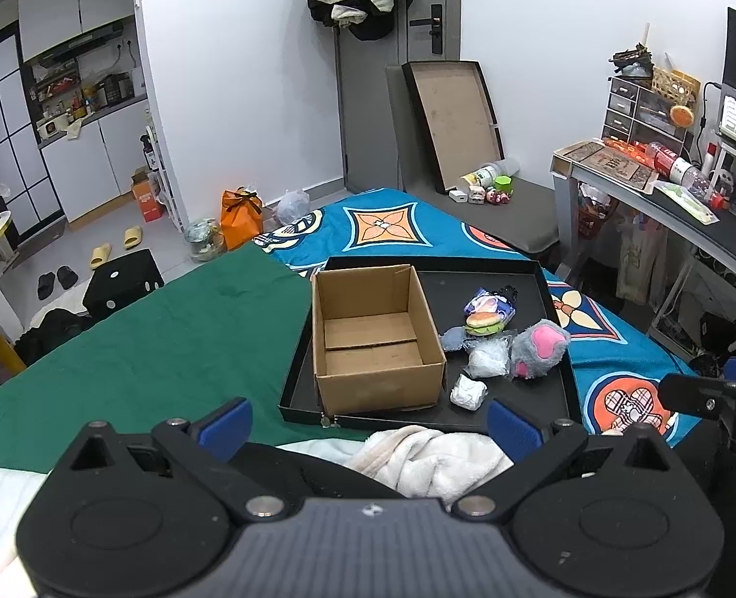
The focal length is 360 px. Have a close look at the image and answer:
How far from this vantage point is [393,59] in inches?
52.59

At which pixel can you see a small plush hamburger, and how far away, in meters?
(482, 322), 0.524 meters

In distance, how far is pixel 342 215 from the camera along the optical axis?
35.19 inches

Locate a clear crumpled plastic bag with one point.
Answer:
[487, 358]

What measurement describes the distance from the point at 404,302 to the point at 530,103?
35.50 inches

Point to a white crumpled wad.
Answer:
[468, 391]

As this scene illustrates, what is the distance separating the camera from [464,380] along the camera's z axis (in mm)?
482

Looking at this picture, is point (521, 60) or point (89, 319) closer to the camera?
point (521, 60)

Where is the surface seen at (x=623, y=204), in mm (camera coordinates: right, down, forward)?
(705, -271, 797)

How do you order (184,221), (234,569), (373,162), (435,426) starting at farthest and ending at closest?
(373,162), (184,221), (435,426), (234,569)

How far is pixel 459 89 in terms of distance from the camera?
3.402 feet

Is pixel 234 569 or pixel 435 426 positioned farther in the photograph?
pixel 435 426

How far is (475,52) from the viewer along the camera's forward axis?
1026 millimetres

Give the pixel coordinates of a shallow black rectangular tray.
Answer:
[561,383]

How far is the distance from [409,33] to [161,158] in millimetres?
1283

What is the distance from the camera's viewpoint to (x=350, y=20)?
1.15 metres

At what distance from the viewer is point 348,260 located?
71.4 cm

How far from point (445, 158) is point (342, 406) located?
86.5 cm

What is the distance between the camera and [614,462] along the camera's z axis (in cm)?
6.4

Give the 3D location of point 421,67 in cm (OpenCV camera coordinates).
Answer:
(15.9, -70.2, 92.6)

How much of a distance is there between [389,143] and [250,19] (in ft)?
3.05
